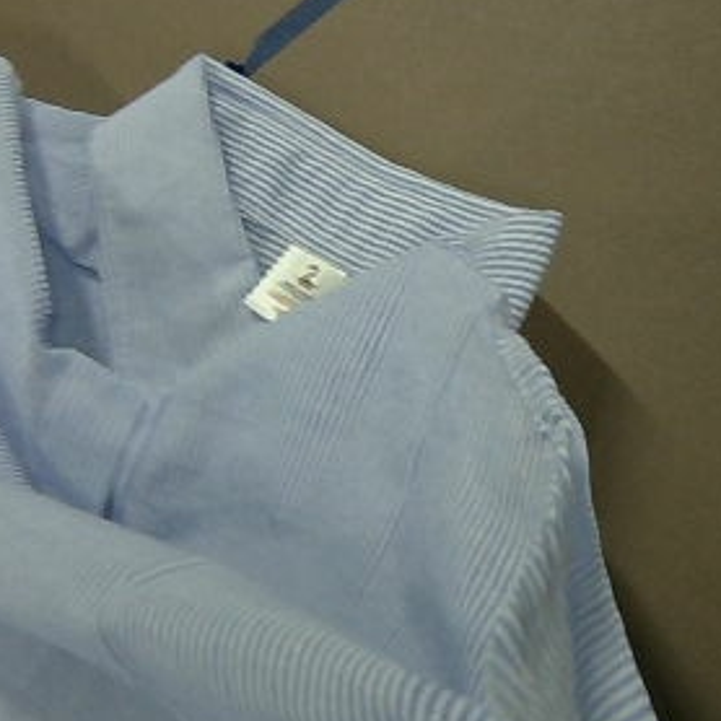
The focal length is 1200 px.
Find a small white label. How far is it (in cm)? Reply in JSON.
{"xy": [299, 273], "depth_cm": 32.2}
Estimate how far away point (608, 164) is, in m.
0.347
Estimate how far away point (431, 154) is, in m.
0.363
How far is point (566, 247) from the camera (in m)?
0.342
